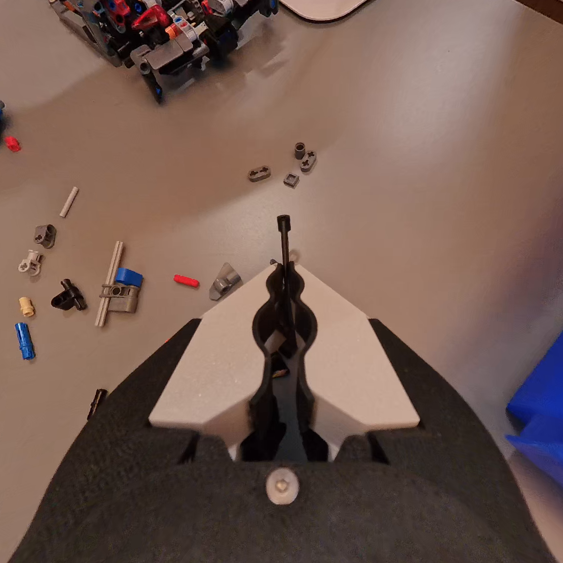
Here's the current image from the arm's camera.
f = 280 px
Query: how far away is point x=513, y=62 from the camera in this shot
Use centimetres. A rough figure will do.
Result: Approx. 20 centimetres
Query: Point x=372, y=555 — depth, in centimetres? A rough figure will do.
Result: Approx. 4 centimetres
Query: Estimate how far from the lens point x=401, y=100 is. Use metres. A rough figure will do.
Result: Approx. 0.20 metres
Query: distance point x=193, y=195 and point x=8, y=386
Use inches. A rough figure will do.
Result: Approx. 6 inches
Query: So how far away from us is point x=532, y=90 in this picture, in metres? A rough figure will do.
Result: Approx. 0.19 metres
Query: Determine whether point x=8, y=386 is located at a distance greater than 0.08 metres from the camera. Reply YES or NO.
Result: YES
